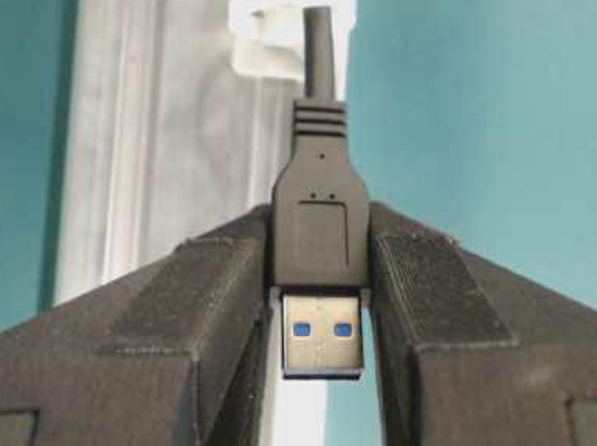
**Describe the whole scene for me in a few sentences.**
Two dark gripper jaws hold a black USB plug between them, with its metal end pointing towards the bottom of the photo. Behind it, a silver metal rail and a white plastic piece can be seen against a teal surface.

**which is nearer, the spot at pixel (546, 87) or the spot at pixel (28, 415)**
the spot at pixel (28, 415)

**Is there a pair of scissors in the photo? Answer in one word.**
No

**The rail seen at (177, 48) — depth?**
21.7 cm

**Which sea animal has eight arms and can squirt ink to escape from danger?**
The octopus has eight arms and can squirt ink to escape.

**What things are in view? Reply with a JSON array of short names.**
["USB plug with cable", "gripper jaws", "silver metal rail", "white plastic piece", "teal surface"]

